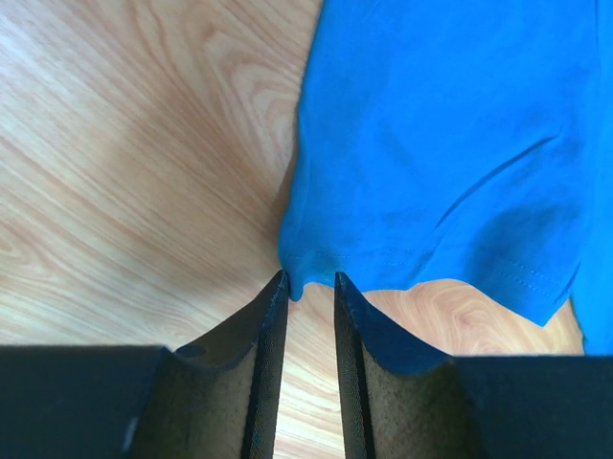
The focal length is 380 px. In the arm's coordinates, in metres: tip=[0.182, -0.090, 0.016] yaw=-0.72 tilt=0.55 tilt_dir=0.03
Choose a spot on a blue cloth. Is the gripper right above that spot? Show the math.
Blue cloth: at (450, 115)
Going straight down, the gripper lands at: (303, 274)
Error right in the image ≈ 0.065 m
Error up in the image ≈ 0.060 m
Image right, in the arm's axes = (cos(yaw), sin(yaw)) = (cos(-0.72), sin(-0.72)) = (0.752, -0.659)
Image up, in the arm's axes = (-sin(yaw), cos(yaw)) = (0.659, 0.752)
Move = error right · image right + error up · image up = 0.065 · (0.752, -0.659) + 0.060 · (0.659, 0.752) = (0.088, 0.002) m
New position = tip + move = (0.182, -0.090) + (0.088, 0.002) = (0.270, -0.088) m
Length of the move = √(0.088² + 0.002²) = 0.088 m
Lined up (within 0.02 m)? 0.088 ≥ 0.02, so no
